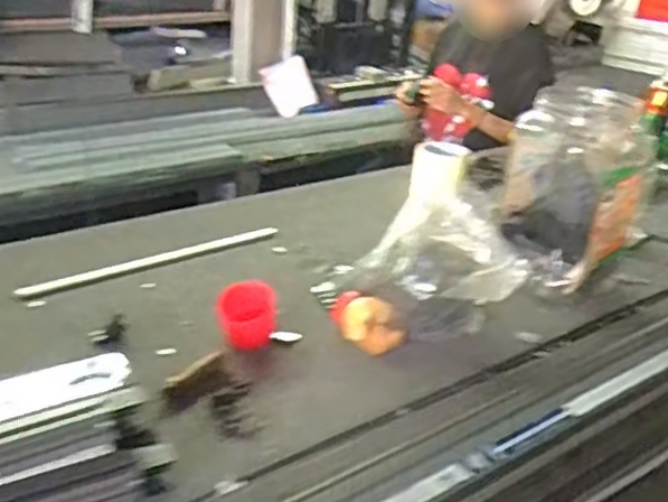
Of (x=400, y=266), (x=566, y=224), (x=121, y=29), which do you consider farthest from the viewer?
(x=121, y=29)

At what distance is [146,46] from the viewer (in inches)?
82.84

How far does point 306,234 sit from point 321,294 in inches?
8.67

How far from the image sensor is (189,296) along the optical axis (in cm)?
97.5

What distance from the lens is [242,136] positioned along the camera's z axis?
214.3 centimetres

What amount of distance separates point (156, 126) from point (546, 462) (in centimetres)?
167.1

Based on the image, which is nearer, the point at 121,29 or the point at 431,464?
the point at 431,464

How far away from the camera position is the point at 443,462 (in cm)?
69.7

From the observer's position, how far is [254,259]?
1.119 meters

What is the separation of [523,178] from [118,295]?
593 mm

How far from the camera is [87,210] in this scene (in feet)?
5.444

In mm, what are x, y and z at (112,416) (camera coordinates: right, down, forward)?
(-206, 153, 662)

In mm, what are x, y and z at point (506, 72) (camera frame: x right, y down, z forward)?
(464, -481, 1967)

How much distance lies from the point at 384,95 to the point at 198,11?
64.0cm

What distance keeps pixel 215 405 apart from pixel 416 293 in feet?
0.905

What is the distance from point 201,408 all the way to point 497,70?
148.8 centimetres

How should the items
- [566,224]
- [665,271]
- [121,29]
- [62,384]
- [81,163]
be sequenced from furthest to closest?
[121,29]
[81,163]
[665,271]
[566,224]
[62,384]

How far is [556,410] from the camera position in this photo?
31.15 inches

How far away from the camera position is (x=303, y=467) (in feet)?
2.232

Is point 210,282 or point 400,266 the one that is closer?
point 400,266

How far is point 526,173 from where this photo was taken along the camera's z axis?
1.041m

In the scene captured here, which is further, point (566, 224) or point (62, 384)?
point (566, 224)

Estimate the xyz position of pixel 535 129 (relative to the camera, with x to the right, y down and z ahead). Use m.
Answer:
(0.289, -0.175, 1.051)
